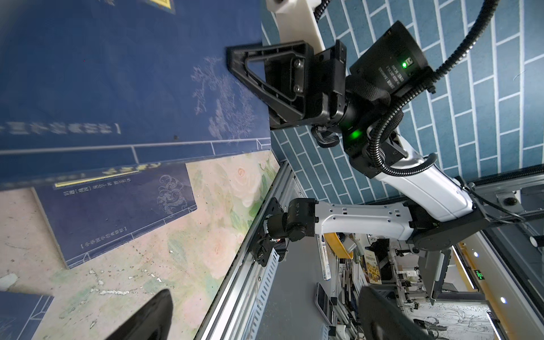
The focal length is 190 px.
<question>To move the emblem-marked navy book at pixel <101, 211> toward the frame edge it is already nearest, should the wrist yaw right or left?</question>
<answer>right</answer>
<question>If you stood in front of the camera facing into its lens, which hand would be on the side of the topmost navy book at pixel <121, 92>: left or right?</question>
<answer>right</answer>
